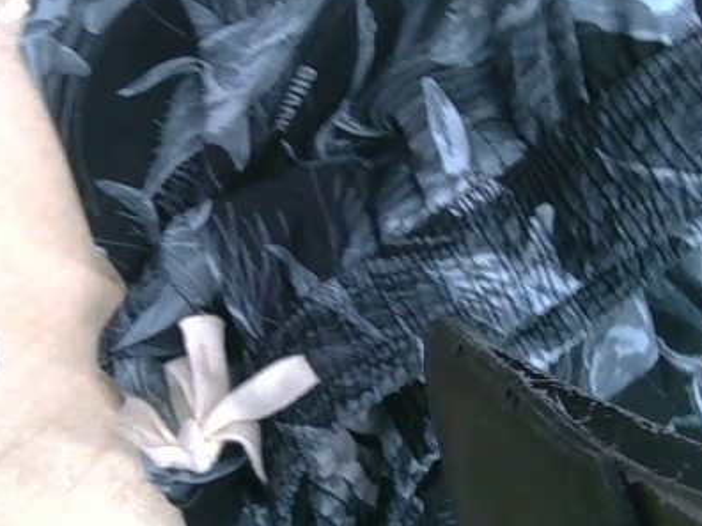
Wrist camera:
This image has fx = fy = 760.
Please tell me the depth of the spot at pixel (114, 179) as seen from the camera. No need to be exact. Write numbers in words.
Twenty-four centimetres

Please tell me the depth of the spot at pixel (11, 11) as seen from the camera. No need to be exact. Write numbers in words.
Twenty-four centimetres

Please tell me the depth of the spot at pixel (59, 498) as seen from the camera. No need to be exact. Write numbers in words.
Twenty-seven centimetres

